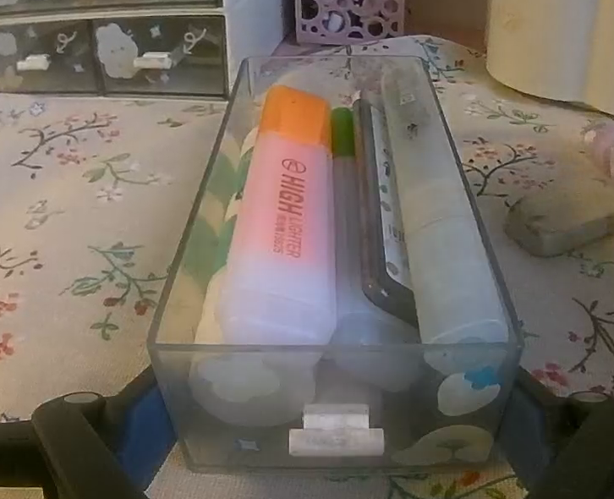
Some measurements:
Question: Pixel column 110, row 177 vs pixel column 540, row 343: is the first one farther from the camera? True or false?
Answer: True

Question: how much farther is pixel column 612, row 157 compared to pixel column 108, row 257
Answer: 3.3cm behind.

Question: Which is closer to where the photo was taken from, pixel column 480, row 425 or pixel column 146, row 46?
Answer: Pretty sure it's pixel column 480, row 425.

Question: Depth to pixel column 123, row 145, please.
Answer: Approximately 26.9cm.

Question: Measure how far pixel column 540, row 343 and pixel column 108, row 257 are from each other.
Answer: They're about 14.0cm apart.

